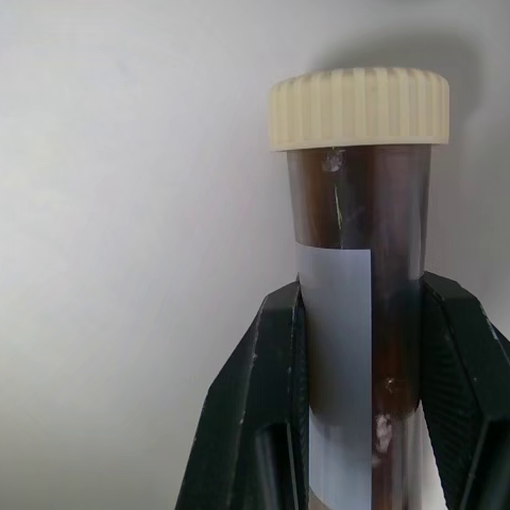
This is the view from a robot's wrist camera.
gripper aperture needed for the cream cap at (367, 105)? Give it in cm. 1.2
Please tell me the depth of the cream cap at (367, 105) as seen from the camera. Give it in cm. 6.6
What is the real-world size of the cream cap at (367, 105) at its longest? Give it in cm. 3.1
